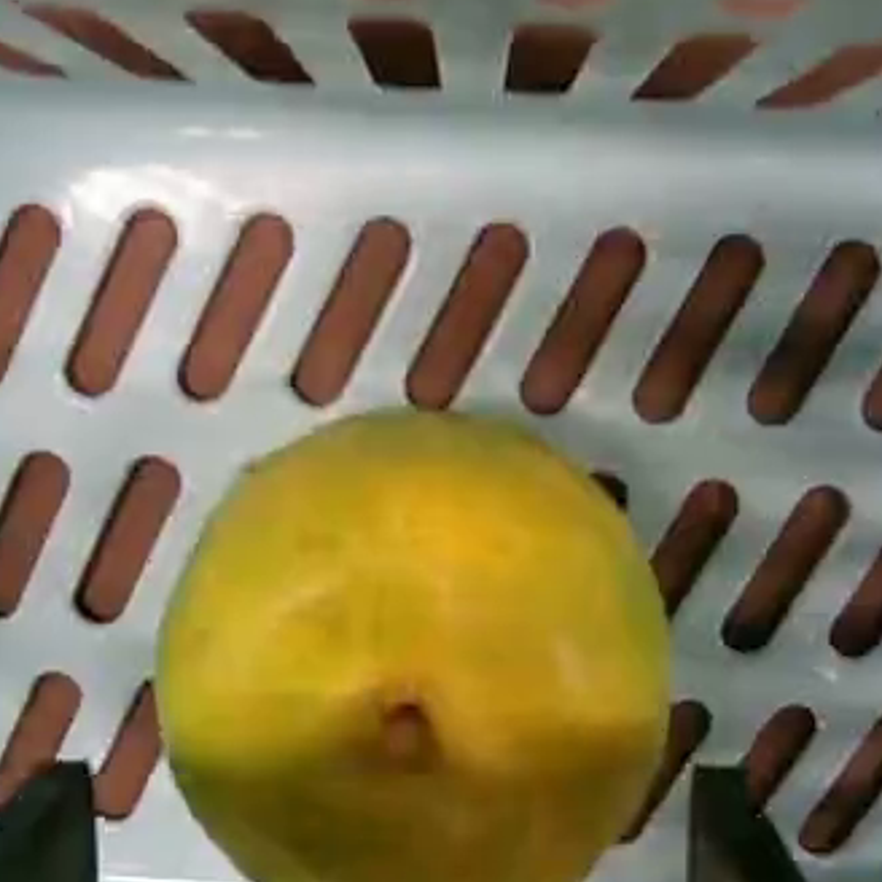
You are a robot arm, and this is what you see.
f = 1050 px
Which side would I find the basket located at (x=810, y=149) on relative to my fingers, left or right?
Right
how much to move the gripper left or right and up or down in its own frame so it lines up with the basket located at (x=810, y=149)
Right: 7.2 cm / up: 9.9 cm
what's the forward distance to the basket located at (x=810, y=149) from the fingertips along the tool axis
~4.6 cm
